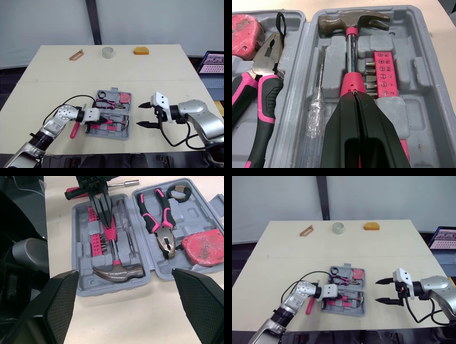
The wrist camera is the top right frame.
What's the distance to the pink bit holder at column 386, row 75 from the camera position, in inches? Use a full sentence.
The estimated depth of the pink bit holder at column 386, row 75 from the camera is 4.6in.
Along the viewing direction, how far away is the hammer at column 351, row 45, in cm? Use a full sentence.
The hammer at column 351, row 45 appears at a camera distance of 13.2cm.
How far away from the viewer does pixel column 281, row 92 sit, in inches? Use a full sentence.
The distance from the camera to pixel column 281, row 92 is 4.6in.
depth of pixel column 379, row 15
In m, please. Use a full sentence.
The range from the camera to pixel column 379, row 15 is 0.140m.
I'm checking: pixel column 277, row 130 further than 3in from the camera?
Yes.
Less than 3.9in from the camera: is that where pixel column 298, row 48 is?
No.
